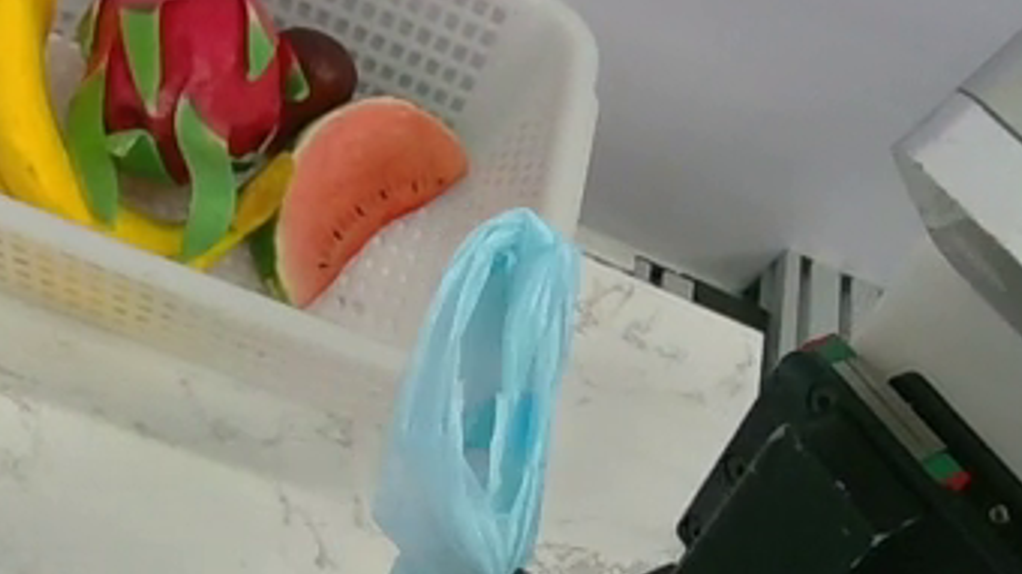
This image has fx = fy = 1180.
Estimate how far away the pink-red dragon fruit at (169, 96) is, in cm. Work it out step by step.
True span ~ 8.8 cm
Endpoints: (83, 48), (264, 150)
Span in pixels = sqrt((264 - 83)**2 + (150 - 48)**2) = 208 px
Distance from the camera = focal length * true span / span in pixels = 1180 * 8.8 / 208 = 49.9 cm
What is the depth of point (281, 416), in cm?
55.6
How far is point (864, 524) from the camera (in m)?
0.16
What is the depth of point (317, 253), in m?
0.57
